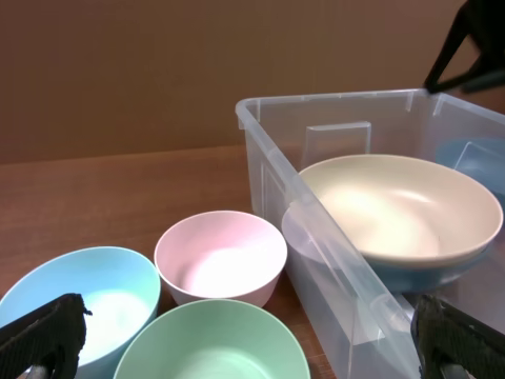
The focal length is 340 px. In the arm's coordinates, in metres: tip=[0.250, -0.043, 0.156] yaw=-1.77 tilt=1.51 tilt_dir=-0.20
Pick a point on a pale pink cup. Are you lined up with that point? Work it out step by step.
Pale pink cup: pixel (221, 252)
Going straight down, the gripper lands: below the image
Gap right in the image ≈ -0.031 m
Gap up in the image ≈ 0.214 m
Image right, in the arm's axes = (cos(yaw), sin(yaw)) = (cos(-1.77), sin(-1.77)) = (-0.198, -0.980)
Image up, in the arm's axes = (-sin(yaw), cos(yaw)) = (0.980, -0.198)
Move = gap right × image right + gap up × image up = -0.031 × (-0.198, -0.980) + 0.214 × (0.980, -0.198) = (0.216, -0.012) m
New position = tip + move = (0.250, -0.043) + (0.216, -0.012) = (0.466, -0.055) m
Distance to move = √(0.216² + (-0.012)²) = 0.216 m
Lined up (within 0.02 m)? 0.216 ≥ 0.02, so no
